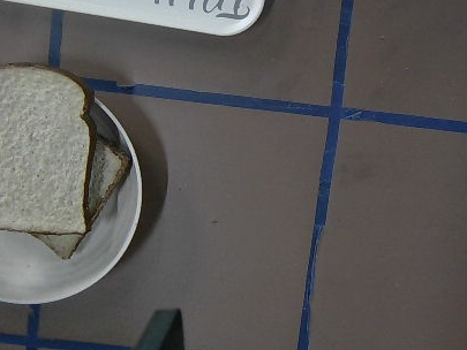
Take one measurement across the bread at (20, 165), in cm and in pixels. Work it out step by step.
Physical size ≈ 13.5 cm
Edge pixels: (15, 230), (28, 64)
Size in pixels = √((28 − 15)² + (230 − 64)²) = 167 px
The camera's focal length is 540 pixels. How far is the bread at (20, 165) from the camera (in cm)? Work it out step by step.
Distance = focal length × physical size ÷ size in pixels = 540 × 13.5 ÷ 167 = 43.7 cm
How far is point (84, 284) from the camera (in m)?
0.456
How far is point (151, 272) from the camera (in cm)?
47.9
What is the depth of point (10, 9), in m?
0.457
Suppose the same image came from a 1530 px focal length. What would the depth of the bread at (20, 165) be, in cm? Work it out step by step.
Distance = focal length × physical size ÷ size in pixels = 1530 × 13.5 ÷ 167 = 123.7 cm
